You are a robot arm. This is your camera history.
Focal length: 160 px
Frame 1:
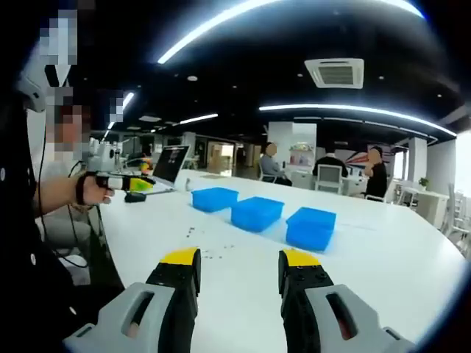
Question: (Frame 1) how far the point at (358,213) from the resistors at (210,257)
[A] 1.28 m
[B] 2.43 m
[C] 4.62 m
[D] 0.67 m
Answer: [D] 0.67 m

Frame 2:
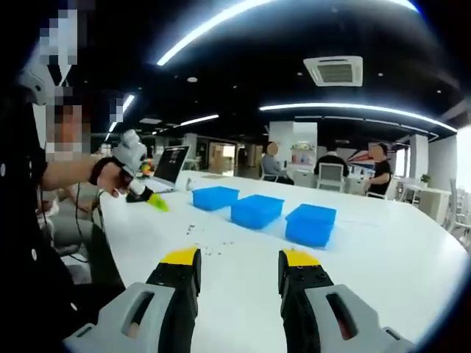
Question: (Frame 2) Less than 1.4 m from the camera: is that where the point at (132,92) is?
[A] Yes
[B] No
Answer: [B] No

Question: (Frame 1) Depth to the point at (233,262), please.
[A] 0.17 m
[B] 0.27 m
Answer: [B] 0.27 m

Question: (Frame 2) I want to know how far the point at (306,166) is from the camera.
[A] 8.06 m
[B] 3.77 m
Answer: [B] 3.77 m

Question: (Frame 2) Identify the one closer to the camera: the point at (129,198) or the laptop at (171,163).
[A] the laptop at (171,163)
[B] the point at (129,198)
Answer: [B] the point at (129,198)

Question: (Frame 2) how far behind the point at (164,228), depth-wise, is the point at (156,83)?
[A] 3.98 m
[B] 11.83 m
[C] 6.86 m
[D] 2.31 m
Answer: [D] 2.31 m

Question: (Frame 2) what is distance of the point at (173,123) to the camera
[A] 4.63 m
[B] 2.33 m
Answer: [A] 4.63 m

